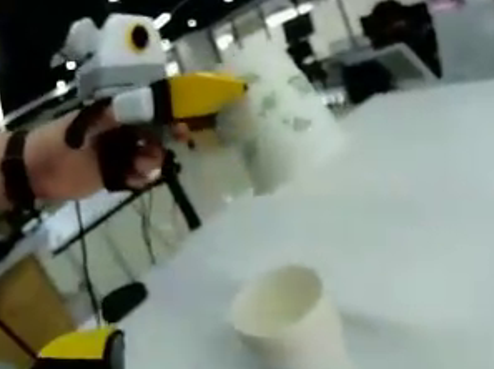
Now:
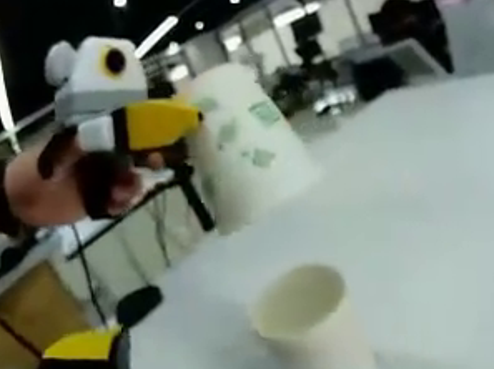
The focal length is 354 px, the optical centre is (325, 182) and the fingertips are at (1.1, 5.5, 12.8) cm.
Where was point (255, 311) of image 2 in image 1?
[236, 308]
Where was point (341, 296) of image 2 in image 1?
[318, 297]
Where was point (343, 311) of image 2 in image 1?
[320, 311]
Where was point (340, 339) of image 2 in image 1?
[315, 339]
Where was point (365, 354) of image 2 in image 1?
[341, 353]
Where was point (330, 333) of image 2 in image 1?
[305, 332]
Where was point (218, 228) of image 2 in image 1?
[207, 224]
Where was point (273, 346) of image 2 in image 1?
[250, 343]
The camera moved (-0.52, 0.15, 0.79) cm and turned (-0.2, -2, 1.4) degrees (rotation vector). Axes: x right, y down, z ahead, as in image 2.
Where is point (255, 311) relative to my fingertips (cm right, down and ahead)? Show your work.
In image 1: (236, 308)
Lens distortion: too large to triangulate
Depth ≈ 23.7 cm
Right of the camera ≈ -5.0 cm
Down from the camera ≈ 9.2 cm
From the fingertips = (right, down, depth) - fingertips = (-5.0, 9.2, 23.7) - (1.1, 5.5, 12.8) = (-6.1, 3.7, 10.9) cm
Would the fingertips close on that exact spot? no
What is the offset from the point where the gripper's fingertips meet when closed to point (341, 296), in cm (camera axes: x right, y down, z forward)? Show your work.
In image 1: (318, 297)
Lens distortion: small
Corrected for the turn = (318, 297) rotated by (0.2, 2, -1.4) degrees = (333, 296)
Shift in x = 333 - 341 = -8 px, too small to triangulate
Depth ≈ 21.7 cm
Right of the camera ≈ 1.0 cm
Down from the camera ≈ 7.3 cm
From the fingertips = (right, down, depth) - fingertips = (1.0, 7.3, 21.7) - (1.1, 5.5, 12.8) = (-0.1, 1.8, 8.9) cm
Would the fingertips close on that exact spot? no
